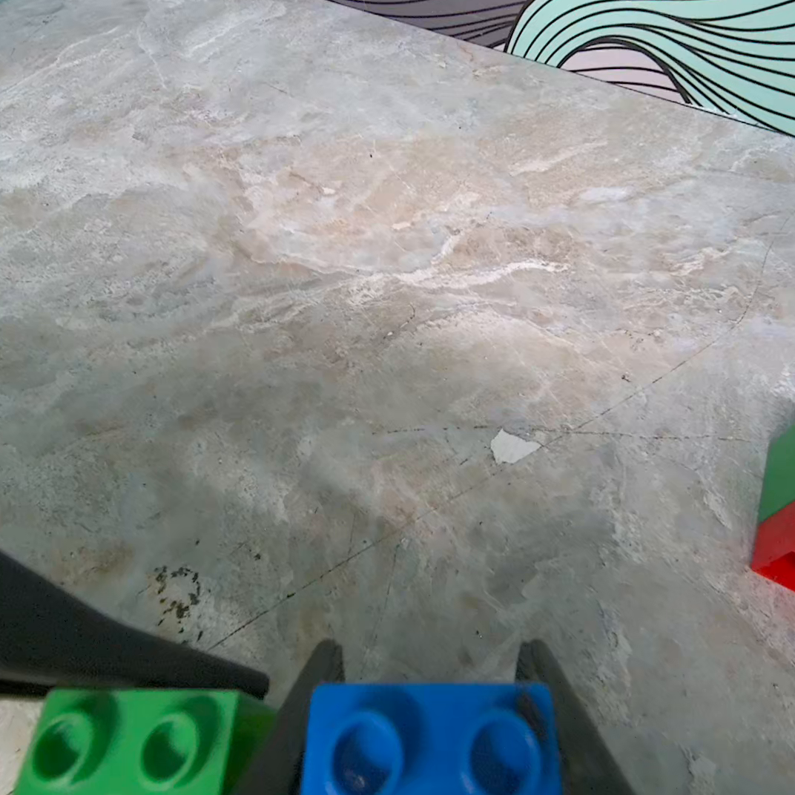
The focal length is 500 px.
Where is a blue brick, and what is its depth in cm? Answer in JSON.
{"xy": [430, 762], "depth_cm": 5.8}
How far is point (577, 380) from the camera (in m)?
0.231
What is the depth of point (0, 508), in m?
0.186
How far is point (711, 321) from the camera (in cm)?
25.5
